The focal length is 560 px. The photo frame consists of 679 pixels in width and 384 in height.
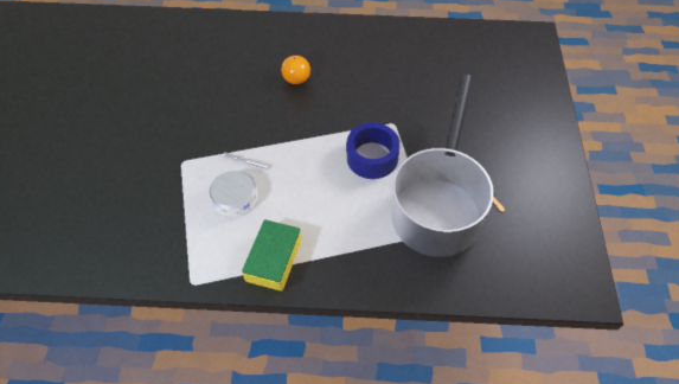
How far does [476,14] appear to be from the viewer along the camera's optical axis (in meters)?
2.288

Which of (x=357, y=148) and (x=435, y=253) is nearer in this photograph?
(x=435, y=253)

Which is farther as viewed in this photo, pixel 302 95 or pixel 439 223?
pixel 302 95

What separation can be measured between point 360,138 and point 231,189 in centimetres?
26.8

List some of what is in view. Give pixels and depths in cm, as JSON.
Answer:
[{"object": "can", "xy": [234, 193], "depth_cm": 102.7}, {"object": "sponge", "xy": [271, 255], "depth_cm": 95.1}, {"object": "pot", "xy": [442, 193], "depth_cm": 105.4}]

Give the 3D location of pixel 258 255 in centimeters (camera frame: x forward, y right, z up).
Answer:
(95.2, -13.5, -10.6)

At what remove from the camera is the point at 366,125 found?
1093 millimetres

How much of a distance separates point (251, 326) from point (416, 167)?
31.13 inches

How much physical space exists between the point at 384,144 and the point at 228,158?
1.018 feet

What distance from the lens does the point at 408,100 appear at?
1193mm

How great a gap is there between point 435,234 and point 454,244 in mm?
54

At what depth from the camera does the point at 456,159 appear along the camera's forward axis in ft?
3.305

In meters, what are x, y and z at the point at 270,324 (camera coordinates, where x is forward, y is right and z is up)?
(1.581, -0.191, -0.366)

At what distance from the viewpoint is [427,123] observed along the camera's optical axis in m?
1.155

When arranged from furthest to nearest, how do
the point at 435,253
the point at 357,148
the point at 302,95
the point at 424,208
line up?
the point at 302,95 → the point at 357,148 → the point at 424,208 → the point at 435,253

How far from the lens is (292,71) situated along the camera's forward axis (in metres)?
1.180

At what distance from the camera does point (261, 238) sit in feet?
3.179

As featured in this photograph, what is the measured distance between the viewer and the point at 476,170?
988 mm
